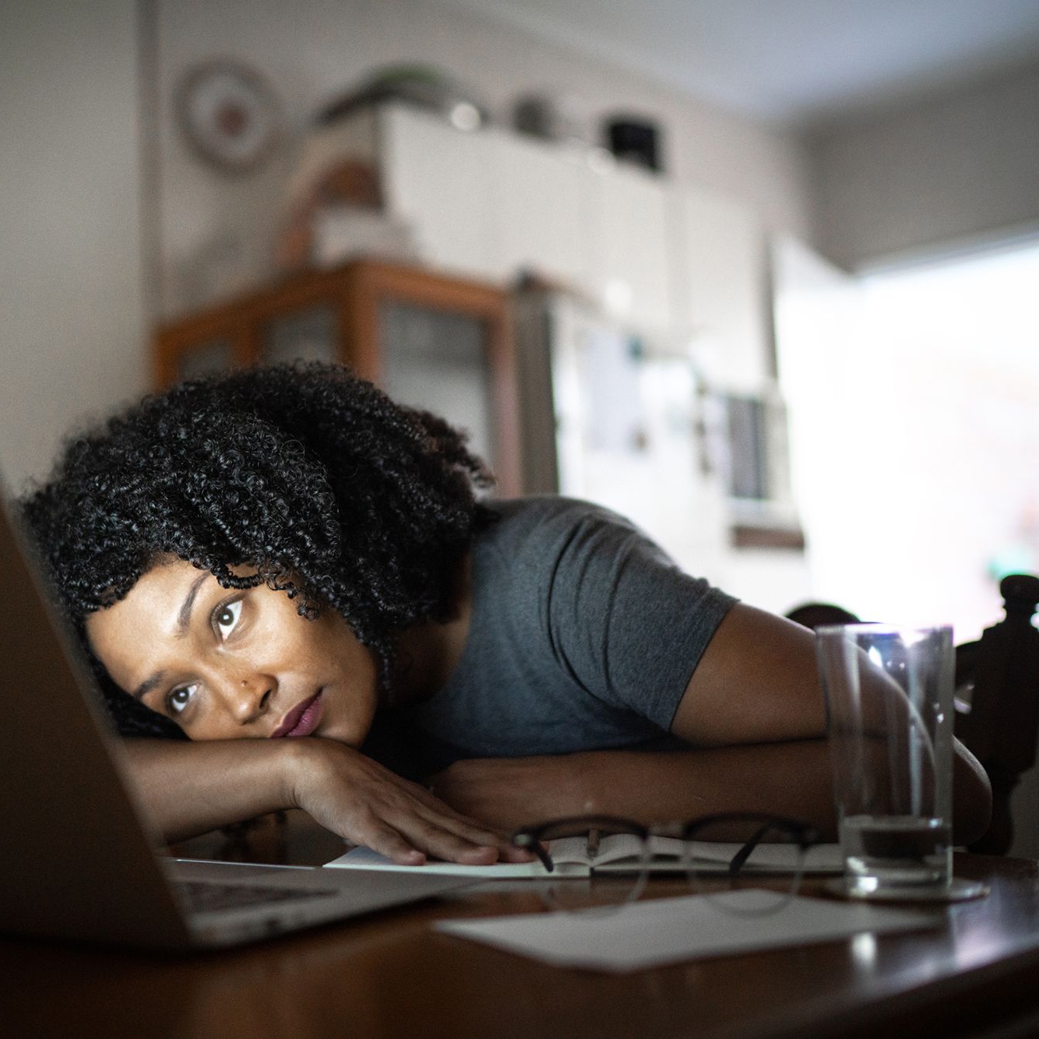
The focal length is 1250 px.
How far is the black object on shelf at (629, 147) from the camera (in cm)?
401.6
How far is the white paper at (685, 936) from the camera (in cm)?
49.2
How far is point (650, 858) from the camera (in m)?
0.66
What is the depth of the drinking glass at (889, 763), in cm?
57.1
